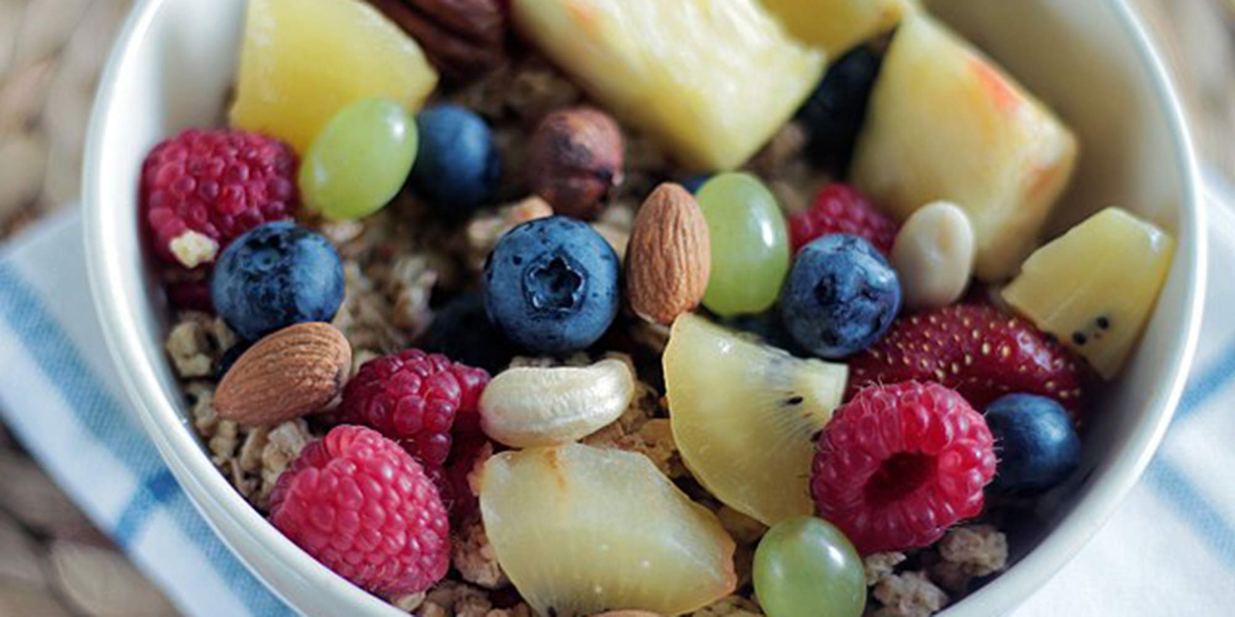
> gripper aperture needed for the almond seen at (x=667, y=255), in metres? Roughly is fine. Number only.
0.01
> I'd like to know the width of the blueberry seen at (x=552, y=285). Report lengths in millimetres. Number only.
17
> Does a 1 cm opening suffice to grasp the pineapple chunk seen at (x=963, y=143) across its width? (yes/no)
No
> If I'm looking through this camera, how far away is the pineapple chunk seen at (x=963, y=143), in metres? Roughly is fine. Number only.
0.31
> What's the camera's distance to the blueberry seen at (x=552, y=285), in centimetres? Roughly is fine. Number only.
29
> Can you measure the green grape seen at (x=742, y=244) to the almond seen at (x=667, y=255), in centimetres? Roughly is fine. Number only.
1
